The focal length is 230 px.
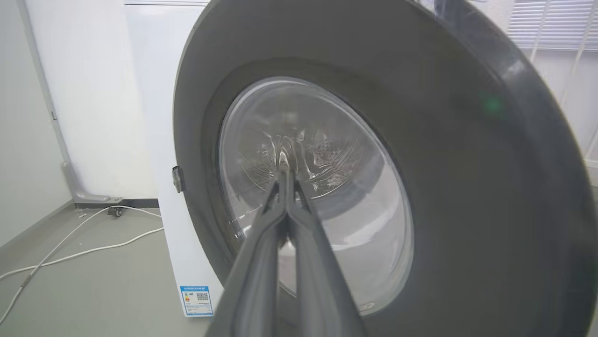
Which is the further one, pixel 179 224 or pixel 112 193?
pixel 112 193

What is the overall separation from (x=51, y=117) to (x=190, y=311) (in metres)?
0.95

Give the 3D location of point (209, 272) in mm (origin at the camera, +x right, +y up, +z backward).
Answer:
(-207, -262, -536)

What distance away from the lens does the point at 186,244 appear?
19.84 inches

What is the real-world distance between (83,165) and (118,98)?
37.1cm

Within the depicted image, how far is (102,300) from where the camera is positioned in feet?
2.15

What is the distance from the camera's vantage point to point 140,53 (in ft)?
1.20

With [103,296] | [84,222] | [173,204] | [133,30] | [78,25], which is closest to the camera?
[133,30]

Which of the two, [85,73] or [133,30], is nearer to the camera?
[133,30]

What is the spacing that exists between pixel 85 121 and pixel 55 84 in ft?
0.55

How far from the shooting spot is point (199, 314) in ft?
1.93

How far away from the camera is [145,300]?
664 millimetres

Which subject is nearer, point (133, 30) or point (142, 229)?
point (133, 30)

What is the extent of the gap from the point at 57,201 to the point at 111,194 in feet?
0.65

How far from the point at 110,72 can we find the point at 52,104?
11.20 inches

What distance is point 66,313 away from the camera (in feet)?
1.99

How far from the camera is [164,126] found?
407 millimetres

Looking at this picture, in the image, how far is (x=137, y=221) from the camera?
101.3cm

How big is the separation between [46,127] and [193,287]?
36.21 inches

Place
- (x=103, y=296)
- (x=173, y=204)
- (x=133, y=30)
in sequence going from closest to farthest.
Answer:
(x=133, y=30)
(x=173, y=204)
(x=103, y=296)

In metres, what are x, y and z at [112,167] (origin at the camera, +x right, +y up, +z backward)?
(-0.832, -0.027, -1.015)

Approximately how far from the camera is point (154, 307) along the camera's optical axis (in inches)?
25.41

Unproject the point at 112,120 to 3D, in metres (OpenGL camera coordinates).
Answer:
(-0.768, 0.170, -0.936)
